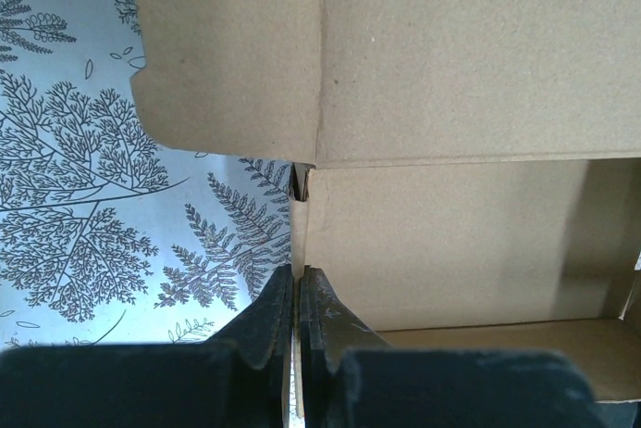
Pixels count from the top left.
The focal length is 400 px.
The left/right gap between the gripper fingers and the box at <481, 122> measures 4.8cm to the right.
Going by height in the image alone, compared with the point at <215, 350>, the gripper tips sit higher.
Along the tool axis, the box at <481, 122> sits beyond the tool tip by 0.8cm.
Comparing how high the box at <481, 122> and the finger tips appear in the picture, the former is higher.
